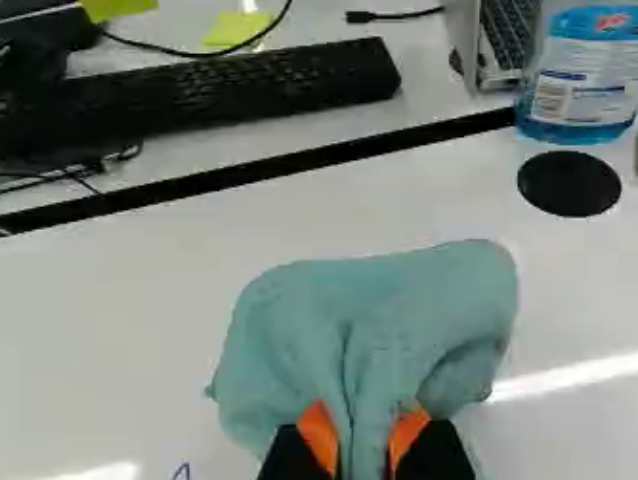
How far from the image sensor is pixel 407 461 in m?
0.124

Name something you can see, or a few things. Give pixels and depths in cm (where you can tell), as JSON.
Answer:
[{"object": "green towel", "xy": [377, 305]}, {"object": "spray bottle", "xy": [596, 44], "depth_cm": 38.5}, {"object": "keyboard", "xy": [201, 106], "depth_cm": 53.3}]

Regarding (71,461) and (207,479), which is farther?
(71,461)

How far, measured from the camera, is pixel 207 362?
0.342 m

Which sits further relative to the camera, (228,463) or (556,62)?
(556,62)

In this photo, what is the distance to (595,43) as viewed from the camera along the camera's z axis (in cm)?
38.4

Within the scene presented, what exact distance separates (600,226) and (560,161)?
8.5 centimetres

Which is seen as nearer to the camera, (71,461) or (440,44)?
(71,461)

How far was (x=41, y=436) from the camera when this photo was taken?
32.0 centimetres

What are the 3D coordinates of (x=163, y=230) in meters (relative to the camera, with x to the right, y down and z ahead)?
(-0.145, -0.006, 0.453)

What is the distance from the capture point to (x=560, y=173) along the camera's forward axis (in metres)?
0.425

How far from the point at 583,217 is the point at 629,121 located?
117 millimetres

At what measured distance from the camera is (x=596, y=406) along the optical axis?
0.271 meters

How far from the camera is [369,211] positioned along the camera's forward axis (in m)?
0.431

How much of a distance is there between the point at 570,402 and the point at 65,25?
2.626ft

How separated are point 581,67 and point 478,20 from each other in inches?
4.32

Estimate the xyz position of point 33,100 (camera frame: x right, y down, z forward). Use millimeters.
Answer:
(-319, -151, 580)

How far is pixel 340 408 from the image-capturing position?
0.140 m
